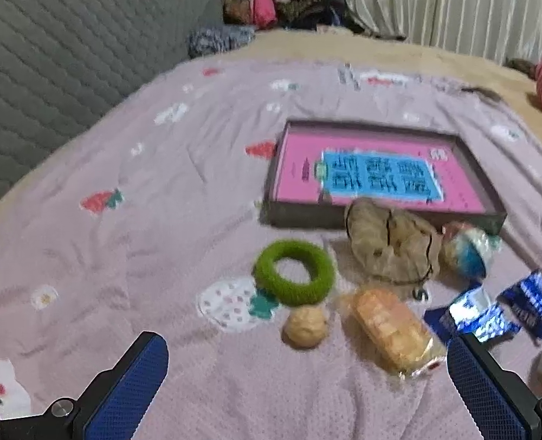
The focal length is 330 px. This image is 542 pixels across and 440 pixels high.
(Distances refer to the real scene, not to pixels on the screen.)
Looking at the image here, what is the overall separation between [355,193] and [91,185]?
1.224 feet

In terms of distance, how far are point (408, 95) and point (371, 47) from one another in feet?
2.37

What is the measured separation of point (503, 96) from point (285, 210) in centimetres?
93.7

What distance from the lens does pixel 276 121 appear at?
0.59 meters

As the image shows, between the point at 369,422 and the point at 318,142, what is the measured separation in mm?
430

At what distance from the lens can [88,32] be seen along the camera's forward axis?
25.57 inches

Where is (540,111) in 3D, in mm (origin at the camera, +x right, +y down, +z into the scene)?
(827, -360, 758)

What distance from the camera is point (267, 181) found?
17.90 inches

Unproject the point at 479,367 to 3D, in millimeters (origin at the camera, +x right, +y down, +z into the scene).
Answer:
(61, 43, 77)

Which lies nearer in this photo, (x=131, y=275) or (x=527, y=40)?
(x=131, y=275)

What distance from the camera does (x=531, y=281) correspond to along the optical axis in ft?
0.84

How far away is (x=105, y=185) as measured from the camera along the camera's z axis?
1.436 ft

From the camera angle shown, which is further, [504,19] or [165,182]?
[504,19]

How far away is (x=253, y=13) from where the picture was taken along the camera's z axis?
155.8cm

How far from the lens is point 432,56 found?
4.003ft

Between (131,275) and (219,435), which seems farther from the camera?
(131,275)

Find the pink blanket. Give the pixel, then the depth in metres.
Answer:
[99,246], 0.346 metres

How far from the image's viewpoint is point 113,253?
33.8 cm
